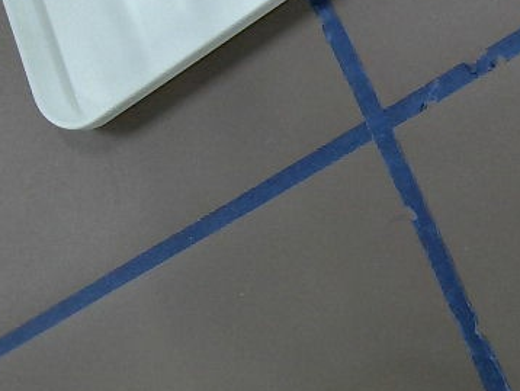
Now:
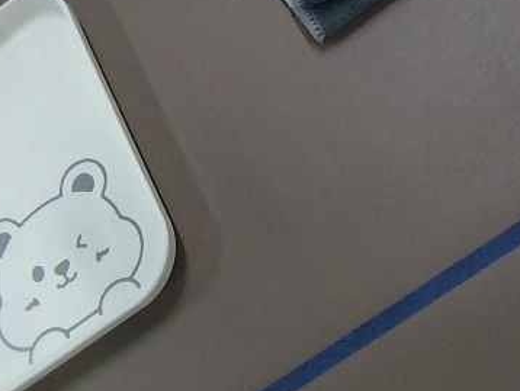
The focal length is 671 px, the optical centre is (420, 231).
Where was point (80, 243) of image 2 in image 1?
out of view
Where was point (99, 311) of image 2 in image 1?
out of view
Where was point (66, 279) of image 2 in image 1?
out of view
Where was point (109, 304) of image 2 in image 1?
out of view
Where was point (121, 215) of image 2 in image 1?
out of view
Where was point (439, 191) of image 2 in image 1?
out of view
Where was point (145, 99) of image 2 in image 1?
out of view
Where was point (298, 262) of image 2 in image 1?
out of view
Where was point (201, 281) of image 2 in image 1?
out of view
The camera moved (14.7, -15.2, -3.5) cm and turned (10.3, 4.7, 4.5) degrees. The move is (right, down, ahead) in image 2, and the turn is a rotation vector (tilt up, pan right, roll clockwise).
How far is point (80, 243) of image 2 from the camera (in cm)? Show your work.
In image 1: out of view, so can't triangulate
Estimated depth ~ 37.6 cm
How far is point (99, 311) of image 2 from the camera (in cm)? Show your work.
In image 1: out of view, so can't triangulate
Estimated depth ~ 36.3 cm
